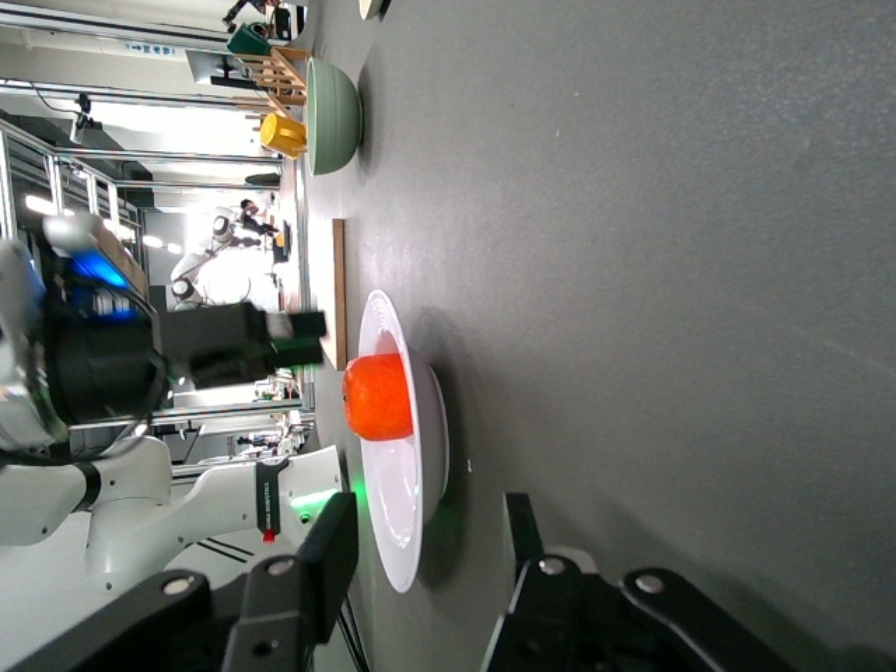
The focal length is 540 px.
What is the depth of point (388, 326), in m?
0.401
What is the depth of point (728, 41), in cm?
13.5
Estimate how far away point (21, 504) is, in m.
0.725
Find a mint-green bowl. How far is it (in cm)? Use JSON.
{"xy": [333, 104], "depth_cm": 60.5}
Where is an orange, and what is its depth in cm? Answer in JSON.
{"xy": [374, 385], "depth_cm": 38.3}
